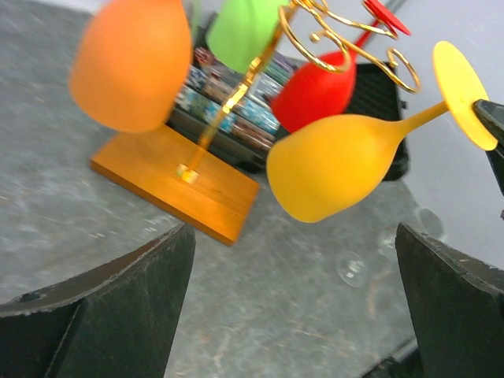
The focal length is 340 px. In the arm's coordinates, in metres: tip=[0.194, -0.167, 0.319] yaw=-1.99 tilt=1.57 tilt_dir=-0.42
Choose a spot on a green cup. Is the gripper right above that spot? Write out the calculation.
Green cup: at (243, 27)
Going straight down, the gripper lands at: (139, 368)
Offset right in the picture ≈ -0.024 m (as if seen from straight overhead; perspective puts the point's pixel right of the landing spot)
Offset up in the picture ≈ 0.297 m
Picture right, in the arm's axes = (cos(yaw), sin(yaw)) = (cos(-1.99), sin(-1.99)) = (-0.407, -0.913)
Picture up, in the arm's axes = (-sin(yaw), cos(yaw)) = (0.913, -0.407)
Move = offset right * picture right + offset up * picture up = -0.024 * (-0.407, -0.913) + 0.297 * (0.913, -0.407) = (0.281, -0.099) m
New position = tip + move = (0.194, -0.167) + (0.281, -0.099) = (0.475, -0.266) m
Length of the move = sqrt(0.281^2 + (-0.099)^2) = 0.298 m
Lined up (within 0.02 m)? 0.298 >= 0.02, so no
